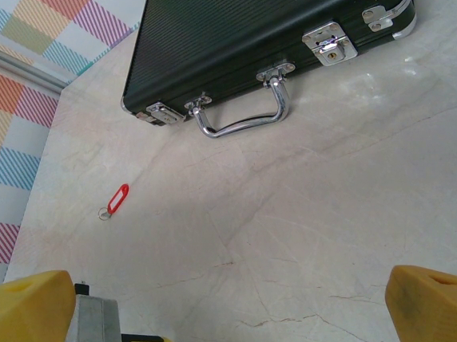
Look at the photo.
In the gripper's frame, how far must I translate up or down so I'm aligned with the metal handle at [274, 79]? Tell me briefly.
Move 0.024 m up.
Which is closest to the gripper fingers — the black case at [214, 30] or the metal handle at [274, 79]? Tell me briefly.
The metal handle is the closer one.
